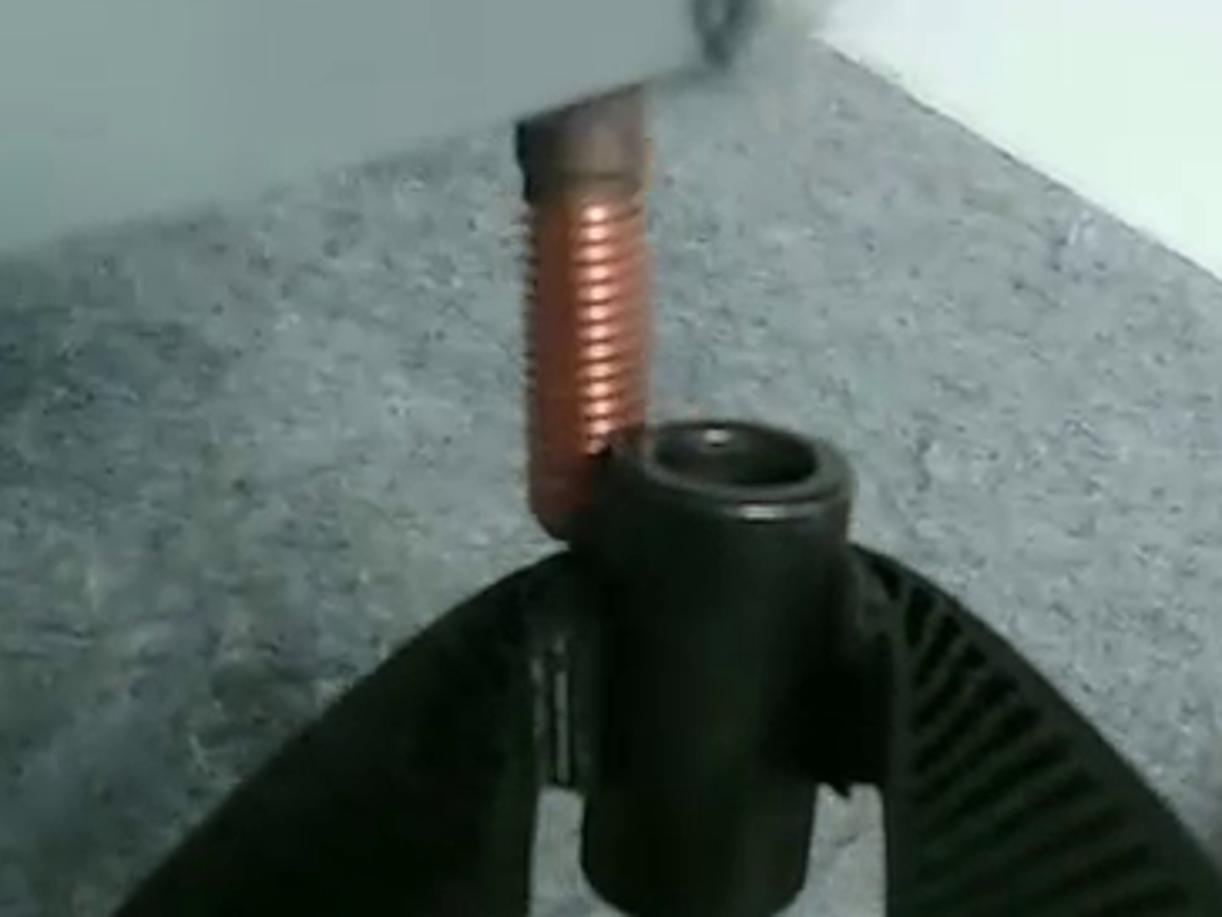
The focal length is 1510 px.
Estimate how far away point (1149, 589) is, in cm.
33.1
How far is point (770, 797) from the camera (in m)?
0.116
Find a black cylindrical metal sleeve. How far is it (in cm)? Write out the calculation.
Location: (720, 542)
Endpoints: (598, 672), (822, 680)
Apparent span = √((822 - 598)² + (680 - 672)²) = 224 px
True span ≈ 1.7 cm
Depth = focal length × true span / apparent span = 1510 × 1.7 / 224 = 11.5 cm
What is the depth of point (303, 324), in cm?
29.9
